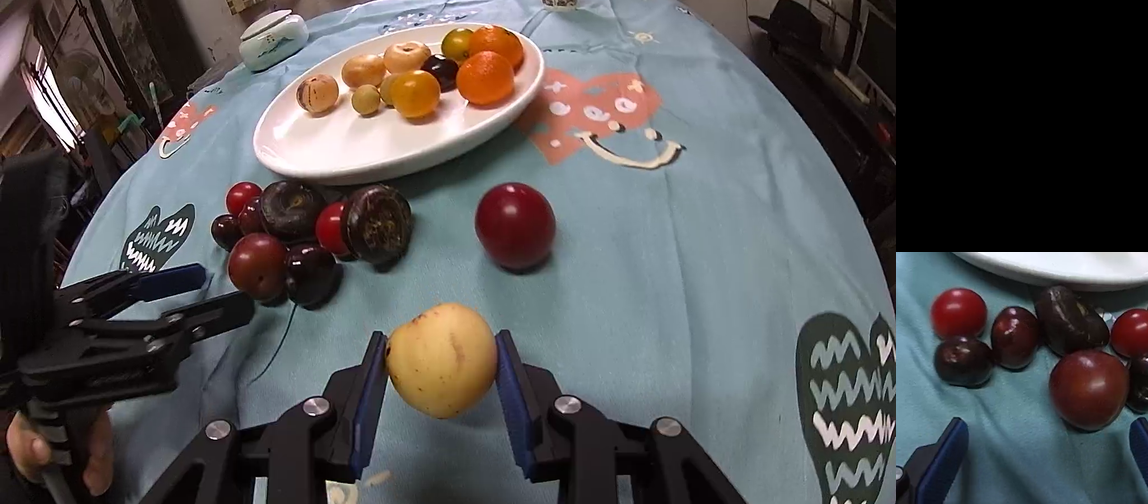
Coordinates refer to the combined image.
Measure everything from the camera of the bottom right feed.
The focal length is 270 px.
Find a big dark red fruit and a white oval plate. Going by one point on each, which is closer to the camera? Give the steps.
Big dark red fruit: pixel (1089, 389), depth ≈ 11.2 cm
White oval plate: pixel (1048, 256), depth ≈ 19.9 cm
Depths: 11.2 < 19.9
Closer to the camera: big dark red fruit
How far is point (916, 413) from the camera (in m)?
0.123
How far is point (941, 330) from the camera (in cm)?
13.8
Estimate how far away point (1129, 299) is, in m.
0.196
